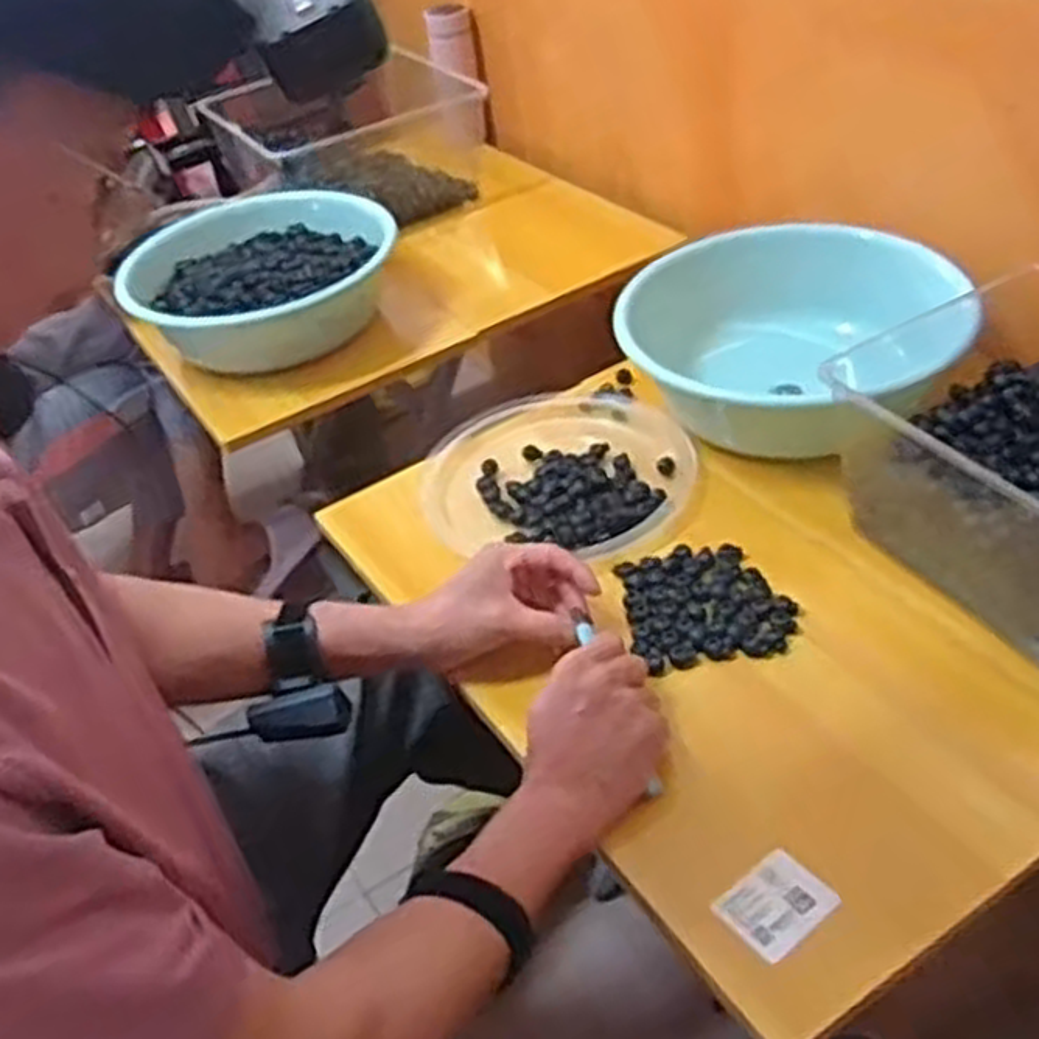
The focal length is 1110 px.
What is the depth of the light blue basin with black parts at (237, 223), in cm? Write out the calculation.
Edges: (113, 295), (397, 239)
Real size ≈ 32.5 cm
Apparent size = sqrt((397 - 113)^2 + (295 - 239)^2) = 289 px
Distance from the camera = focal length * real size / apparent size = 1110 * 32.5 / 289 = 124.8 cm
